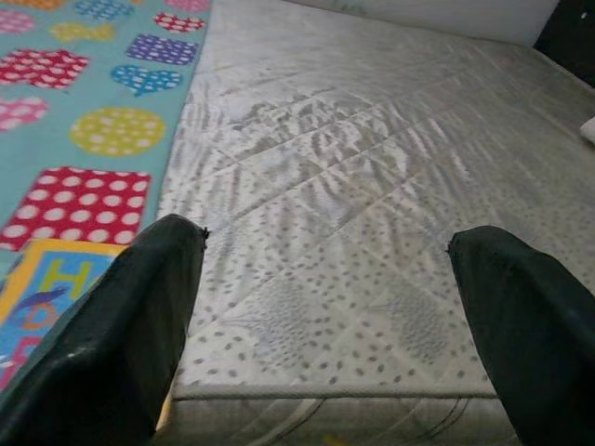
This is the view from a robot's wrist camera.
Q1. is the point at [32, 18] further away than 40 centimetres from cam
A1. Yep

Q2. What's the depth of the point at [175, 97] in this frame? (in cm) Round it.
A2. Roughly 66 centimetres.

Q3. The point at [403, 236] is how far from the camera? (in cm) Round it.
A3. The camera is 51 centimetres from the point at [403, 236].

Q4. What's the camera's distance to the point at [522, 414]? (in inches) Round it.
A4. It's roughly 3 inches from the lens.

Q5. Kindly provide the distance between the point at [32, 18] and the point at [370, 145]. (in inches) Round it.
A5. Just about 29 inches.

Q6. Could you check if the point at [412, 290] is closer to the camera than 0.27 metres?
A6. Nope

